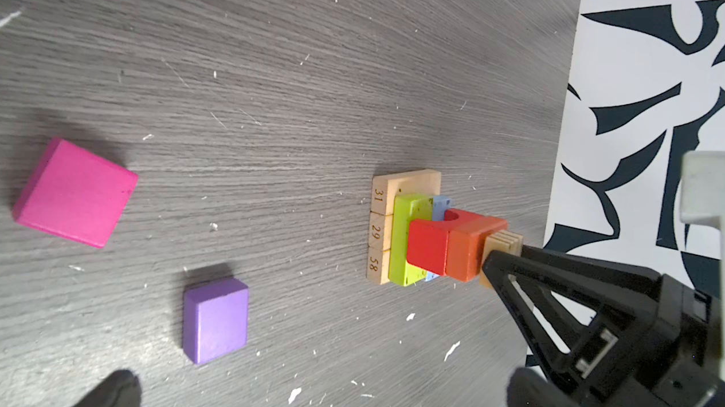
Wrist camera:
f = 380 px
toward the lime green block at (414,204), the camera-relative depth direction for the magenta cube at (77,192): farther
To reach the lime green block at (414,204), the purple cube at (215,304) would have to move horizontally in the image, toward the right.
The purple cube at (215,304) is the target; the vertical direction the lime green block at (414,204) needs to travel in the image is down.
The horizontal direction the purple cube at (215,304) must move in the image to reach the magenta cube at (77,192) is left.
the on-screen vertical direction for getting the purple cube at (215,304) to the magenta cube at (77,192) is up
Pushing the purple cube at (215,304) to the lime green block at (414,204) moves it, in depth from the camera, farther
